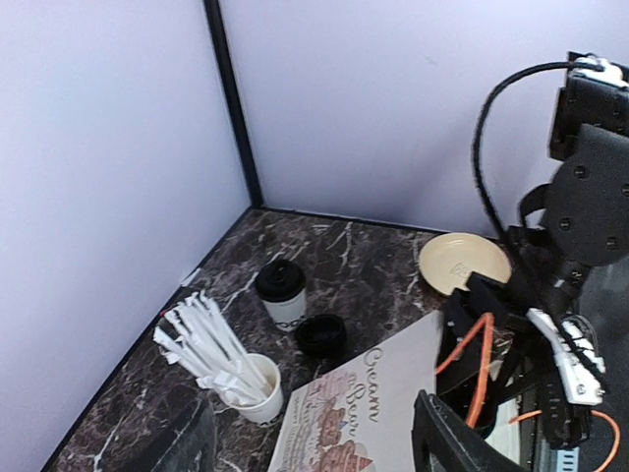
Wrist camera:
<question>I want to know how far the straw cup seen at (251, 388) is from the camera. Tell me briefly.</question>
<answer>14.5 inches, roughly.</answer>
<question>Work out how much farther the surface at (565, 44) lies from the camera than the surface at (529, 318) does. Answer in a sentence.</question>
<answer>The gap is 9.9 inches.</answer>
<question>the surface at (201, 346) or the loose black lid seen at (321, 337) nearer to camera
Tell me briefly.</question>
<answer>Closer: the surface at (201, 346)</answer>
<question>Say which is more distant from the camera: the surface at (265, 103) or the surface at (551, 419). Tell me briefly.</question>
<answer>The surface at (265, 103), by depth.</answer>
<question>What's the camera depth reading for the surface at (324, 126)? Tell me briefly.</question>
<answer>31.6 inches.</answer>
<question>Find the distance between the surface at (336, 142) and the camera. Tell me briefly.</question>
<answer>Estimated at 32.1 inches.</answer>
